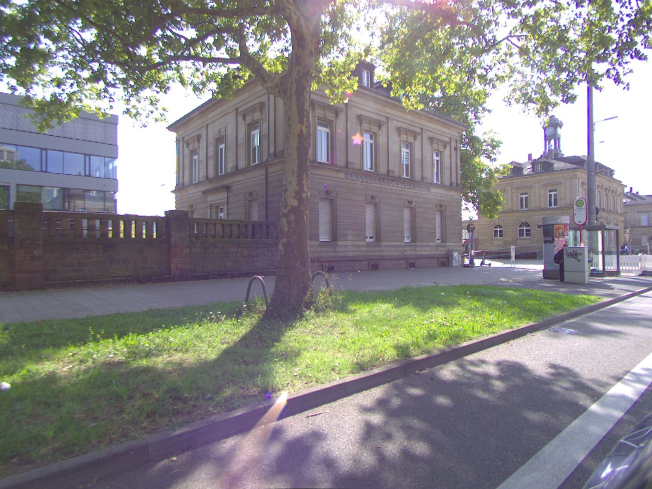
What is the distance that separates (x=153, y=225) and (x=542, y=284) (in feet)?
47.6

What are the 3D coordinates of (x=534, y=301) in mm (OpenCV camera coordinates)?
(5054, 1330, 10102)

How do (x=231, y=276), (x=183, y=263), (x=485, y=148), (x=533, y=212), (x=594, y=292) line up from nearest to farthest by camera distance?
(x=594, y=292)
(x=183, y=263)
(x=231, y=276)
(x=485, y=148)
(x=533, y=212)

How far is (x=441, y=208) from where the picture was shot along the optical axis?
27.6m

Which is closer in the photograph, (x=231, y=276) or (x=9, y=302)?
(x=9, y=302)

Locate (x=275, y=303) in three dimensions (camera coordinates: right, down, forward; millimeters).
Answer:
(-966, 1084, 7678)

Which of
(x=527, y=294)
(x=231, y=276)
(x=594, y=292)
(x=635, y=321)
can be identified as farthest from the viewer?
(x=231, y=276)

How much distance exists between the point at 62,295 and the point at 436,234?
2166cm

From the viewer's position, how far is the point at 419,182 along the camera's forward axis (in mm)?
25528

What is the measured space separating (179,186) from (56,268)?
51.2ft

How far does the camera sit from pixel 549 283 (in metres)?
16.0

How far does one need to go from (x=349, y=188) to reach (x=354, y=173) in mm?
895

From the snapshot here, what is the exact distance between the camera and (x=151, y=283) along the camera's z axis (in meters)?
14.1

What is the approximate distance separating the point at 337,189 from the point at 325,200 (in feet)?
2.78

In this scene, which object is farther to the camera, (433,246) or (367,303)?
(433,246)

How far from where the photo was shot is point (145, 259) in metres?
14.2

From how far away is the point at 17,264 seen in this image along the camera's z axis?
11.6 meters

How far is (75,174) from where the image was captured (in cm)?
4203

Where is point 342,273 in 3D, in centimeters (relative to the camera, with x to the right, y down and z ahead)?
(79, 132, 1945)

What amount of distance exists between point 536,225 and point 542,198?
336 centimetres

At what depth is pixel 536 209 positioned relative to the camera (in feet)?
169

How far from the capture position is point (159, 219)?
14720 millimetres

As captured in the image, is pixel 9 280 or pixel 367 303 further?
pixel 9 280
